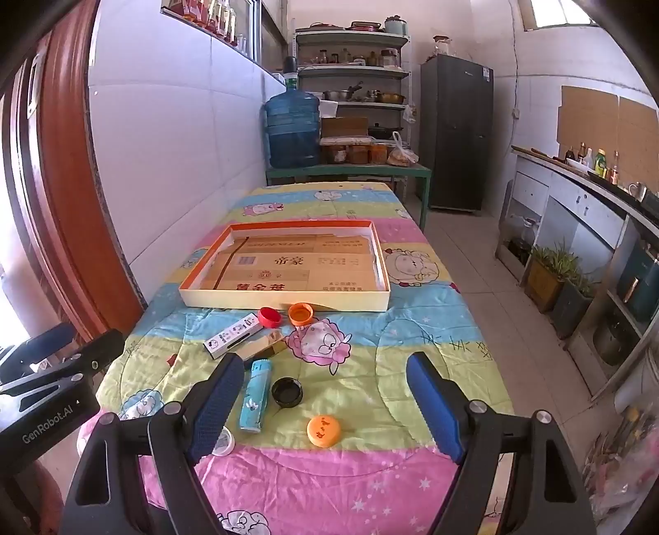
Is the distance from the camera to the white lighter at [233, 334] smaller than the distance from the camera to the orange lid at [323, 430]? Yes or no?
no
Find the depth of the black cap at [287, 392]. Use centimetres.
23.5 centimetres
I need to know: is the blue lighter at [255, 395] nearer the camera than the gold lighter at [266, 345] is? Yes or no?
yes
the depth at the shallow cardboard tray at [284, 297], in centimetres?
32.3 centimetres
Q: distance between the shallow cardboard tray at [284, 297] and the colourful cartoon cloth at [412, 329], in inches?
6.6 inches
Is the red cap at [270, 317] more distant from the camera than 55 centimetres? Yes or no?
no
